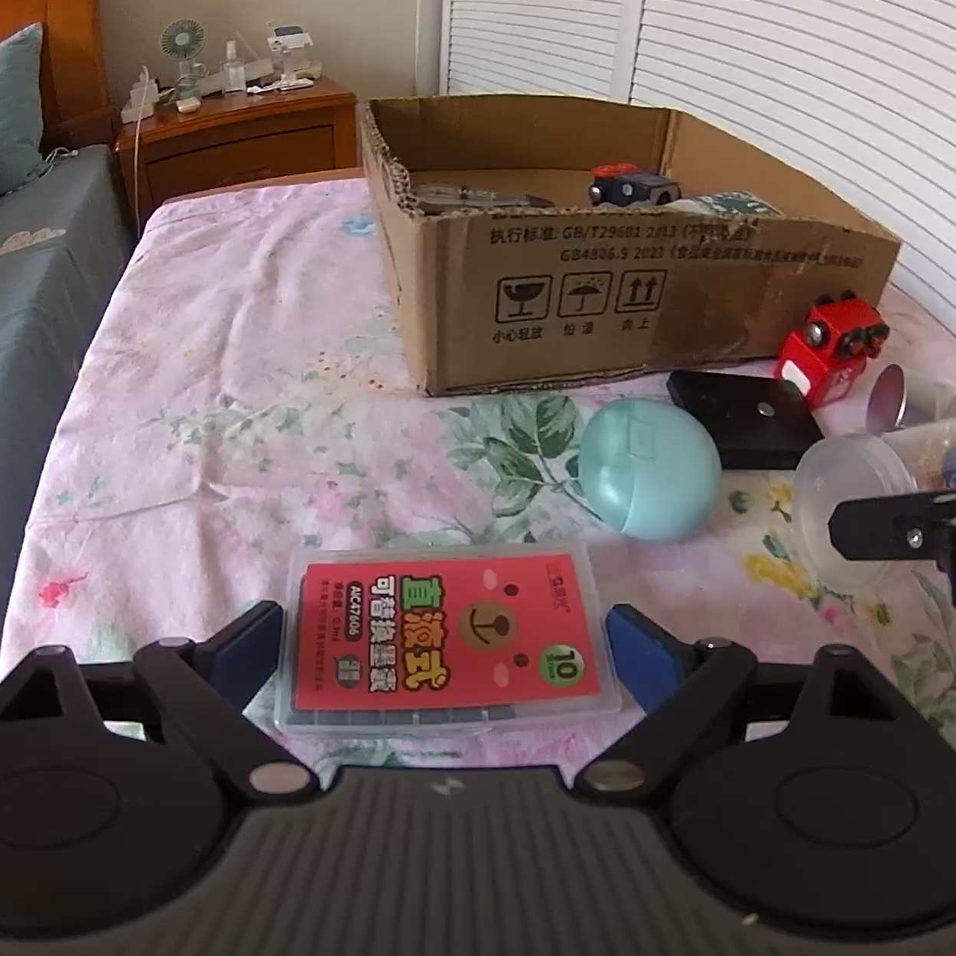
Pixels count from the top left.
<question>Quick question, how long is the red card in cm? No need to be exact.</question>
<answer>8</answer>
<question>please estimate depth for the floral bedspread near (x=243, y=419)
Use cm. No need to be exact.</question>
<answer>21</answer>
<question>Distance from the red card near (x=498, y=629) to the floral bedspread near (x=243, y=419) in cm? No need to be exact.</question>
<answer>13</answer>
